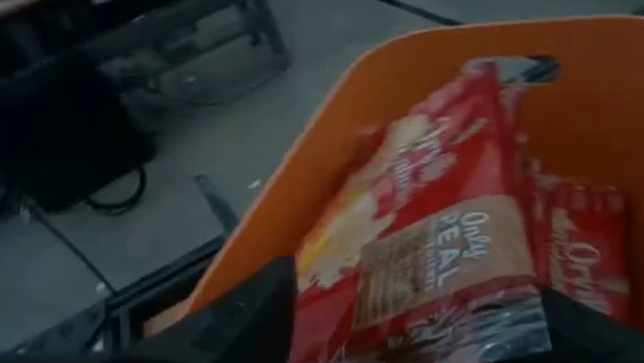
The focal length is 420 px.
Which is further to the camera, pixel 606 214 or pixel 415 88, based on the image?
pixel 415 88

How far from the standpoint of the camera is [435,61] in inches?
11.38

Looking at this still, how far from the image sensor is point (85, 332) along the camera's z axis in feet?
0.951

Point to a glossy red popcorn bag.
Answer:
[417, 246]

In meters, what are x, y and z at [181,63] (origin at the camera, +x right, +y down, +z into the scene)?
(-0.910, -0.766, 2.821)

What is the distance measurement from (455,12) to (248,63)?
1353 millimetres

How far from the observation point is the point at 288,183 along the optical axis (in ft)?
0.675

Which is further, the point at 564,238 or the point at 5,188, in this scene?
the point at 5,188

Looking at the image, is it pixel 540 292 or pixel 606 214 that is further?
pixel 606 214

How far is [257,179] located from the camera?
6.212 ft

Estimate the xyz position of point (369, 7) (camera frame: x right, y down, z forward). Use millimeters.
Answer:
(342, -1230, 2988)

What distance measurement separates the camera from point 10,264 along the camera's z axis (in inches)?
77.84

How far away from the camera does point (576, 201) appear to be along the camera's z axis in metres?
0.242

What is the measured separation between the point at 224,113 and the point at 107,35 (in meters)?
0.703

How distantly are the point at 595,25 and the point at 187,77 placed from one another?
298.0 cm

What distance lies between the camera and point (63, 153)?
2096mm

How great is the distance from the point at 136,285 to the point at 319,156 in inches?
7.14

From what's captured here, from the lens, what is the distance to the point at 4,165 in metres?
1.977
